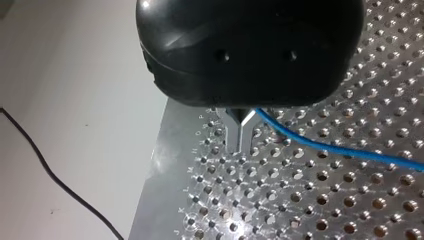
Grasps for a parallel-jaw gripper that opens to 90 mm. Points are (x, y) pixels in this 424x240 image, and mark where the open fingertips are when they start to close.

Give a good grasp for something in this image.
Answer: [[330, 166], [337, 135]]

